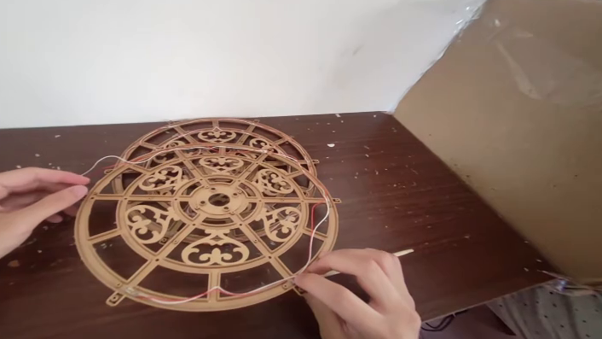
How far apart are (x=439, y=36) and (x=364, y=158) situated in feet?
0.862

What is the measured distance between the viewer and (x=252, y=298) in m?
0.216

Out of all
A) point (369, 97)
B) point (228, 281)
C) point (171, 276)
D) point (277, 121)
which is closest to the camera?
point (228, 281)

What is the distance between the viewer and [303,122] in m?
0.482

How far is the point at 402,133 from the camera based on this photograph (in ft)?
1.725

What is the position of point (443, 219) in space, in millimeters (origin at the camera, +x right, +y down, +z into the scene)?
(185, 84, 401)

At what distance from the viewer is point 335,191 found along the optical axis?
1.278 feet

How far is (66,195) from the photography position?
243 mm

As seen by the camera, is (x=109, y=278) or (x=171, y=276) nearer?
(x=109, y=278)

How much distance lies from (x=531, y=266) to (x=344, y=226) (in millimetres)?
235

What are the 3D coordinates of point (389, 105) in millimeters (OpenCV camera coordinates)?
(169, -169, 548)

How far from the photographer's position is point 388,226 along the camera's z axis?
0.369 meters

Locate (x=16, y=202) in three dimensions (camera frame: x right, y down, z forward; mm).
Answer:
(-276, 42, 239)

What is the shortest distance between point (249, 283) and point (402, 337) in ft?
0.441

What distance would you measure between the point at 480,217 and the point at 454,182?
73mm

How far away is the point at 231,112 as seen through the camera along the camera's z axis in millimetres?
433

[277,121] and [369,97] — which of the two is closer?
[277,121]

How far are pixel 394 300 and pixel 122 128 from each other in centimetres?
42.2

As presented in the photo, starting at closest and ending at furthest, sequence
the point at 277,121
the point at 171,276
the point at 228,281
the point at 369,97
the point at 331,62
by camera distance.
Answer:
the point at 228,281 < the point at 171,276 < the point at 331,62 < the point at 277,121 < the point at 369,97

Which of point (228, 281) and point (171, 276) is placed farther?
point (171, 276)

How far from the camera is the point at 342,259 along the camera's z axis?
23.3cm

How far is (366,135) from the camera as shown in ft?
1.627

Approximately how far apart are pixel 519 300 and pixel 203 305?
30.16 inches
